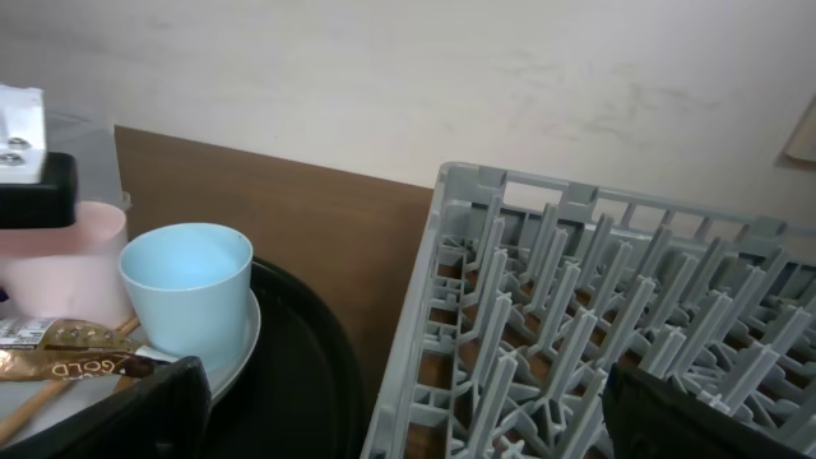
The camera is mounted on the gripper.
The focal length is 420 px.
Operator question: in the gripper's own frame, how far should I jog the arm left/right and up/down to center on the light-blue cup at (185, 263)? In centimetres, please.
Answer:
15.7 centimetres to the left, then 7.3 centimetres down
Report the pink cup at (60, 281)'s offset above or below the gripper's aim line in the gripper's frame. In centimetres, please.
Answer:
6.1 centimetres down
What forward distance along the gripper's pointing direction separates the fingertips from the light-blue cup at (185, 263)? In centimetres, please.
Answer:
18.3 centimetres
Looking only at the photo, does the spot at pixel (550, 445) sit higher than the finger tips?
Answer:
no
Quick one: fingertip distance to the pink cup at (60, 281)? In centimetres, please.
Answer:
25.8 centimetres
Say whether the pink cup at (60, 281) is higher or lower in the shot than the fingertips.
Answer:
higher
